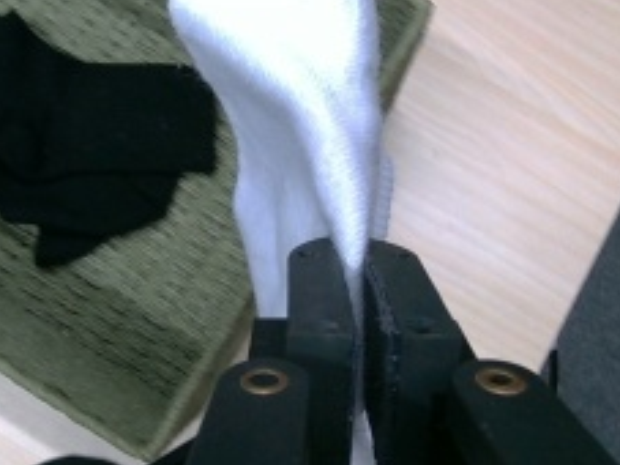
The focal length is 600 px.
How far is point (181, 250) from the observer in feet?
1.27

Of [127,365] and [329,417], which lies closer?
[329,417]

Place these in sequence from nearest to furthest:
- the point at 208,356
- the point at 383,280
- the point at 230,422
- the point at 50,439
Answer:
the point at 230,422 → the point at 383,280 → the point at 208,356 → the point at 50,439

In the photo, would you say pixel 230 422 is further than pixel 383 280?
No

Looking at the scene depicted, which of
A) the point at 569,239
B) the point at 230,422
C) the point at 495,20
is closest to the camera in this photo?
the point at 230,422

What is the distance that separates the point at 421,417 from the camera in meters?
0.08

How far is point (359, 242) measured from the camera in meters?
0.11

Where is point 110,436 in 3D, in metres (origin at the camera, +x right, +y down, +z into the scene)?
(-0.087, 0.089, 0.253)

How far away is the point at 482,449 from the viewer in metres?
0.06

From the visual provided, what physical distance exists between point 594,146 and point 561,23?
0.09m

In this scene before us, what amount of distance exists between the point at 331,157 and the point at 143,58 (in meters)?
0.34

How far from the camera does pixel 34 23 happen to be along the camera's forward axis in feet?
1.35

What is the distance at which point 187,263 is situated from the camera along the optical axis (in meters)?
0.39

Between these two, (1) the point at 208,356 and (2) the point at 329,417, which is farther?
(1) the point at 208,356

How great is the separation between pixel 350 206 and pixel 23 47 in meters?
0.36

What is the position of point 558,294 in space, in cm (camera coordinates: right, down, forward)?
(16.5, 4.1, 39.7)

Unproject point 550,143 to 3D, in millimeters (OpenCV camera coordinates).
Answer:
(166, -61, 416)

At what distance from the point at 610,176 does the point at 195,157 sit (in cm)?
28.3

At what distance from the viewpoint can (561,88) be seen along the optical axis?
0.42 meters

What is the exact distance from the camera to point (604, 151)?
1.366 ft

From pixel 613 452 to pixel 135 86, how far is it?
100.2cm

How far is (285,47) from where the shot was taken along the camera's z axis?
115 millimetres

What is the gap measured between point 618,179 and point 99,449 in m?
0.39
